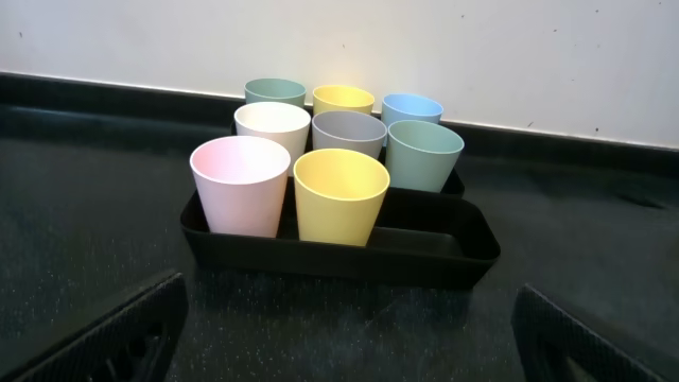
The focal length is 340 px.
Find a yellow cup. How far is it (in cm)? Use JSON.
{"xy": [341, 176], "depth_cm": 31.4}
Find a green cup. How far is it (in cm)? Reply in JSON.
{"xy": [418, 158], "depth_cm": 33.9}
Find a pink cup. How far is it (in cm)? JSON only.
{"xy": [239, 163], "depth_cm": 30.1}
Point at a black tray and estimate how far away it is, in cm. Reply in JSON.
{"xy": [420, 238], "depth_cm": 35.5}
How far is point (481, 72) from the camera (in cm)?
47.2
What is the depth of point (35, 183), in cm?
36.2
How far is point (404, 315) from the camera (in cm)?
27.8
